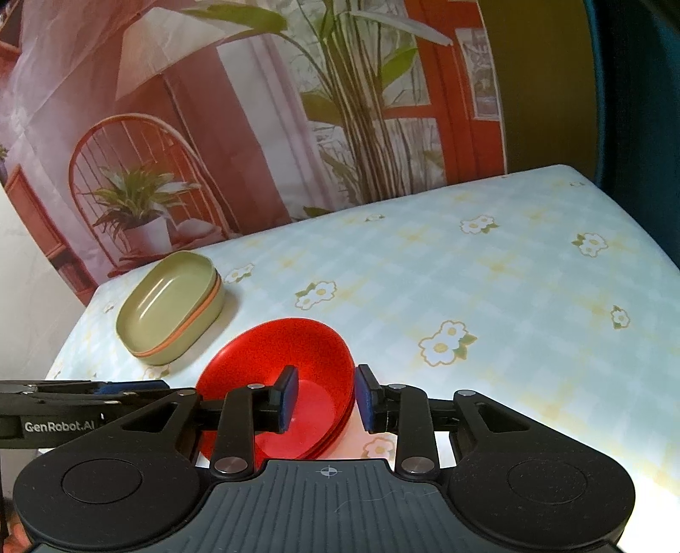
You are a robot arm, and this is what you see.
[request] Give me the direct distance from pixel 222,270 to pixel 529,160. Report lengths in centimetres.
[reply] The Euclidean distance from pixel 222,270 to pixel 529,160 measures 52.2 centimetres.
[request] Tell me: pixel 140,341 or pixel 525,155, which is nearer the camera?
[reply] Looking at pixel 140,341 and pixel 525,155, what sits nearer the lens is pixel 140,341.
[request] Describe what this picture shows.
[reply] A black gripper reaches toward stacked red bowls on a table with a pale flowered cloth, with some stacked green and orange dishes nearby and a printed room scene behind.
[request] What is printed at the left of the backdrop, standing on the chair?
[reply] It is a green leafy plant in a pale pot.
[request] Please compute the straight-line distance between the pale blue checked cloth at 489,272 and pixel 525,155. Report lengths in centimetres.
[reply] The 3D distance between the pale blue checked cloth at 489,272 and pixel 525,155 comes to 29.7 centimetres.
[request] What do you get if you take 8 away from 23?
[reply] 15
[request] Work out how far the pale blue checked cloth at 489,272 is from the camera's viewpoint. Report lengths in centimetres.
[reply] The distance from the camera to the pale blue checked cloth at 489,272 is 27.6 centimetres.
